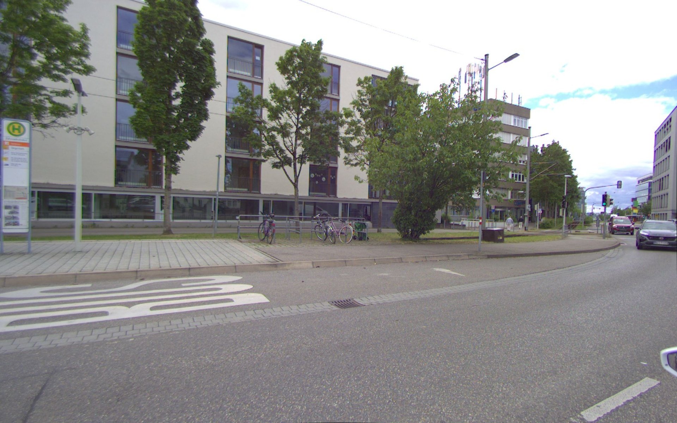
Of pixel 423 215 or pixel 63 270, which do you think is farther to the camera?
pixel 423 215

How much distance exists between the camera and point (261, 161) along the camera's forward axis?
25.7 metres

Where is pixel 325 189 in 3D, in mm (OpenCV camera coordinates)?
(-1248, -1953, 28708)

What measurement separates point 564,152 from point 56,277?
67.7 metres

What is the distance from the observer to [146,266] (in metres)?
7.19

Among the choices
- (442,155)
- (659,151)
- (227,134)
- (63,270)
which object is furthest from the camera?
(659,151)

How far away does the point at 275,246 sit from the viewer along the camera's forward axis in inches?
437

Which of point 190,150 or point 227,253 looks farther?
point 190,150

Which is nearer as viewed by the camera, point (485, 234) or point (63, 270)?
point (63, 270)

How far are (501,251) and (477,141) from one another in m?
4.15

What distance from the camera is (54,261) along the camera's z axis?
736 cm

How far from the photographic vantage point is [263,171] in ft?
84.7

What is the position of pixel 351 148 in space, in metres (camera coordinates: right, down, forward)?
(0.74, -4.43, 24.25)

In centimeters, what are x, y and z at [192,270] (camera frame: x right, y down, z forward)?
(-326, 120, 761)

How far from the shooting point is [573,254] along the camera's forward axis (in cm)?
1416

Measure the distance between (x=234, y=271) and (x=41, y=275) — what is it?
343 cm

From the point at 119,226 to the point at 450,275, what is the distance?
18.2 meters

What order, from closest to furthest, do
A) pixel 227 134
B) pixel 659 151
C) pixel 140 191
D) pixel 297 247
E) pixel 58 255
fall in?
pixel 58 255 < pixel 297 247 < pixel 140 191 < pixel 227 134 < pixel 659 151

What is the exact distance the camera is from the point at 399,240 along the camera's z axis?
47.9 feet

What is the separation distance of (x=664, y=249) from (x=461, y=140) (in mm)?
11193

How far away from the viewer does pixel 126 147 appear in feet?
76.7

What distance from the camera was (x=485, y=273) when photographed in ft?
29.9

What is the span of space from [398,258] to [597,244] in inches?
529
